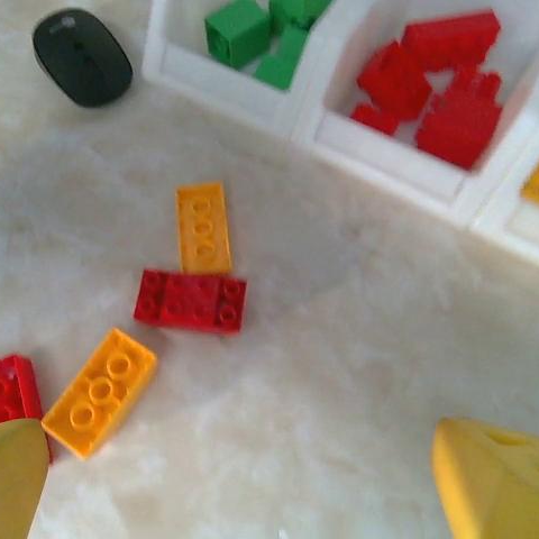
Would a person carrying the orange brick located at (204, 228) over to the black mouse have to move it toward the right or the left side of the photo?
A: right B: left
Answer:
B
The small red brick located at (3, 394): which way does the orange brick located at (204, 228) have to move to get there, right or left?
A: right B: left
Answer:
B
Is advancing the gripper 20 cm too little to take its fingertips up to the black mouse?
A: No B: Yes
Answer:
B
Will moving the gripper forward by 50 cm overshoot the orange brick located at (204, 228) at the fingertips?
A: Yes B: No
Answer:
A
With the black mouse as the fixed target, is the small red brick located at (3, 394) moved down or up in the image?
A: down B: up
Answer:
B
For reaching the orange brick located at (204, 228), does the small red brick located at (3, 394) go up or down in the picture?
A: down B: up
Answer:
B
